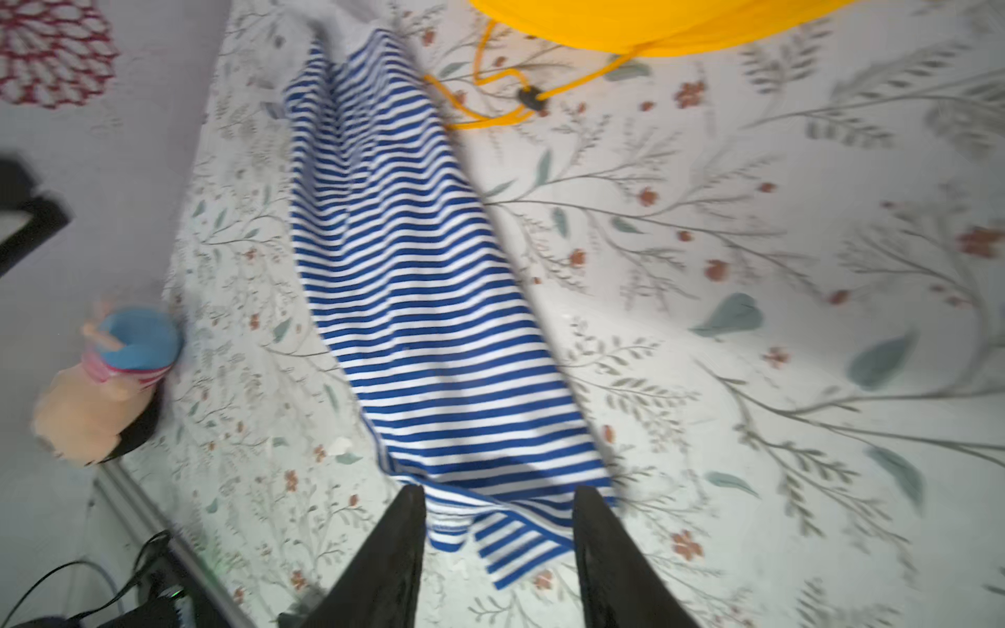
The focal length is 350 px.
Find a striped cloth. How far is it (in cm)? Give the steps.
Location: (424, 317)
Opposite edges: (303, 68), (540, 564)
Apparent size = √((540 − 303)² + (564 − 68)²) = 550 px
True size ≈ 43.6 cm
Distance from the camera = focal length × true size / apparent size = 350 × 43.6 / 550 = 27.7 cm
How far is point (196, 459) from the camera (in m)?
0.408
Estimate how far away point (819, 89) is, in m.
0.181
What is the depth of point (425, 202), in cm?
27.6
